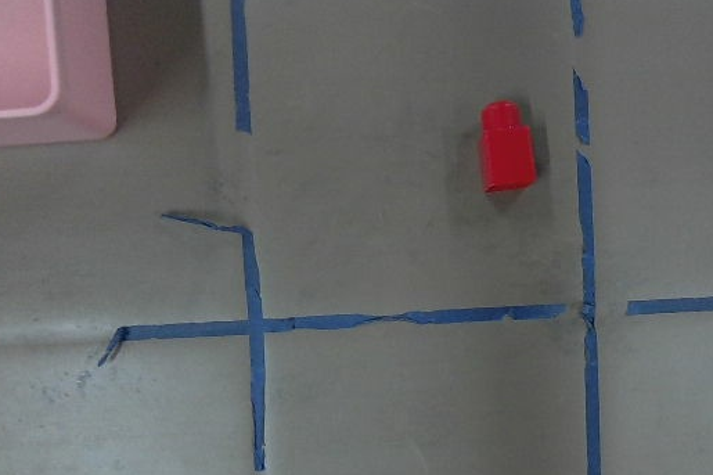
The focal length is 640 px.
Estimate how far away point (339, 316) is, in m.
0.455
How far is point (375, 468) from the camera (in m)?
0.462
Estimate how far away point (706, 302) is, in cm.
47.6
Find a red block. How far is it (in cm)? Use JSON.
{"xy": [506, 143], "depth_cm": 42.7}
